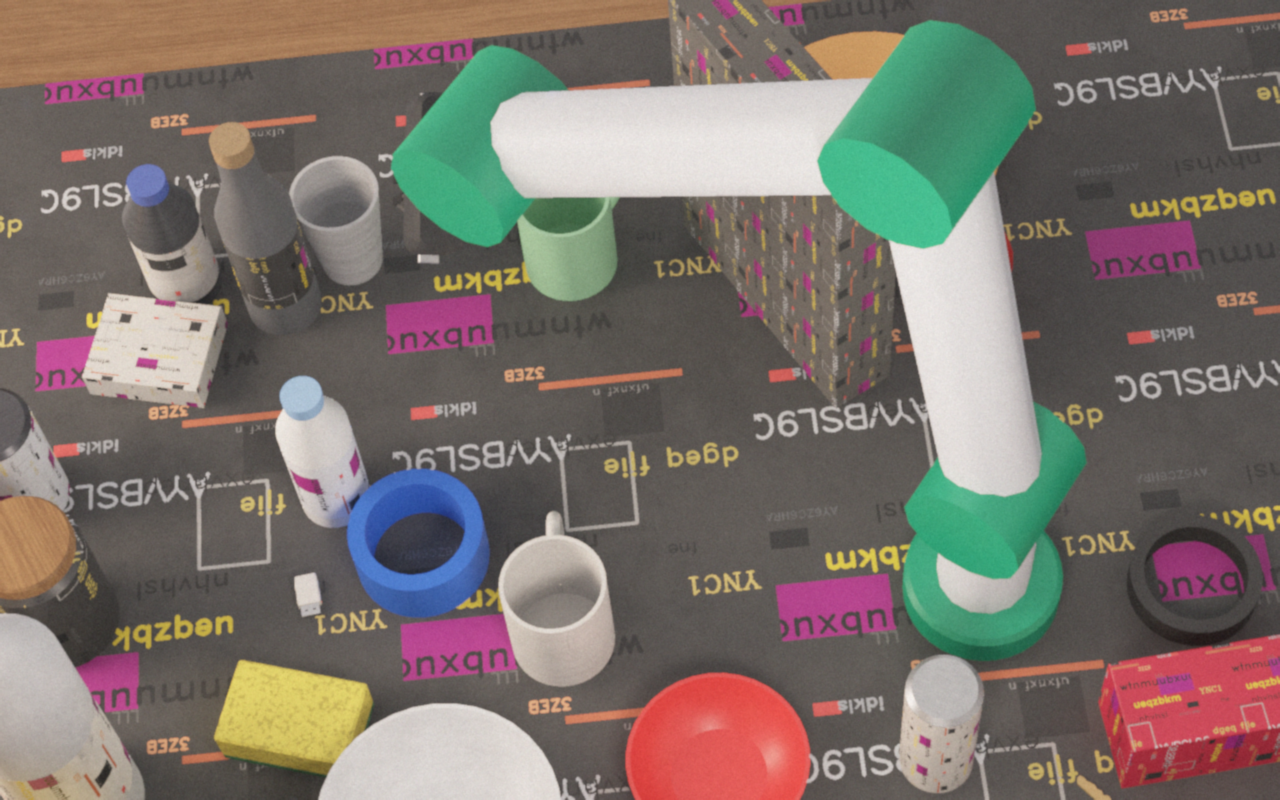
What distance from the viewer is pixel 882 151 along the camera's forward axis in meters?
1.41

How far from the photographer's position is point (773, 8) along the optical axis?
7.184ft

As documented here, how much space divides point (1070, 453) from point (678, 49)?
0.41 meters

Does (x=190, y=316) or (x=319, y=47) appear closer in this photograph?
(x=190, y=316)

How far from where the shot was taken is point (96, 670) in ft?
6.30

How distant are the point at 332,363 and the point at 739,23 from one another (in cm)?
45.9

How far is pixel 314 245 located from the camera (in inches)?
79.75

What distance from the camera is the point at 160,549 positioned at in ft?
6.46

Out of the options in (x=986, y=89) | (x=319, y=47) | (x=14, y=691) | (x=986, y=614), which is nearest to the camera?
(x=986, y=89)

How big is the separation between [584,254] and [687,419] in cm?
15.3

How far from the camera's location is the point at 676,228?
2.08 metres

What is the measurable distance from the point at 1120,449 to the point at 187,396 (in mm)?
729

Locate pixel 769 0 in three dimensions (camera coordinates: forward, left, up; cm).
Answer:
(298.9, -15.2, 46.8)

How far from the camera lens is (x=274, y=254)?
1.96 metres

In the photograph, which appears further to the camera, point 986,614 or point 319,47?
point 319,47

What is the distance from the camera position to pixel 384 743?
183.7cm

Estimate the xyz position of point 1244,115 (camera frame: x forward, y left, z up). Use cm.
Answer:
(210.8, -49.9, 23.5)

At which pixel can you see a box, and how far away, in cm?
[155,350], 202.3 cm
